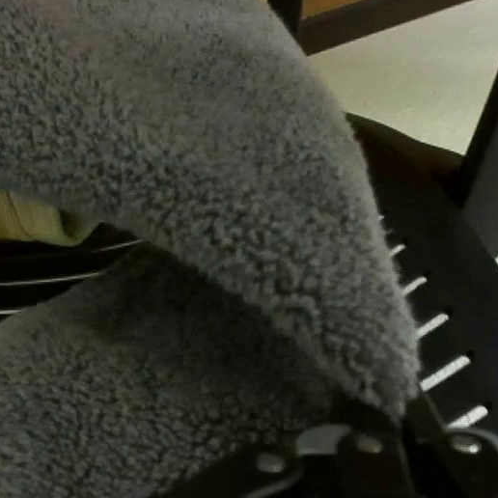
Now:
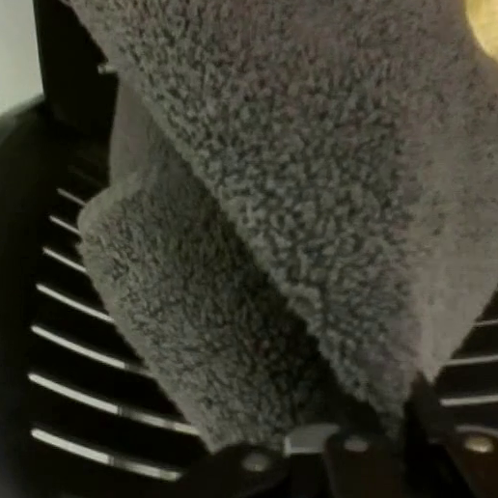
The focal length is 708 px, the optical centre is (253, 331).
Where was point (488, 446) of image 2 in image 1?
on the gripper
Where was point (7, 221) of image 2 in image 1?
out of view
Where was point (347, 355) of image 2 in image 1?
moved
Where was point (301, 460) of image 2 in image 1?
on the gripper
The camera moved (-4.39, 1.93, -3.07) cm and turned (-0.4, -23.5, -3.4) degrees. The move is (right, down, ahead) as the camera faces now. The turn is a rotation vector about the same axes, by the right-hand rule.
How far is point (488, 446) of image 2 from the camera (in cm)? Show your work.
Match in image 1: it moves with the camera, so can't triangulate
Estimated depth ≈ 12.9 cm
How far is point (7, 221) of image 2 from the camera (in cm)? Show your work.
Match in image 1: out of view, so can't triangulate
Estimated depth ≈ 35.3 cm
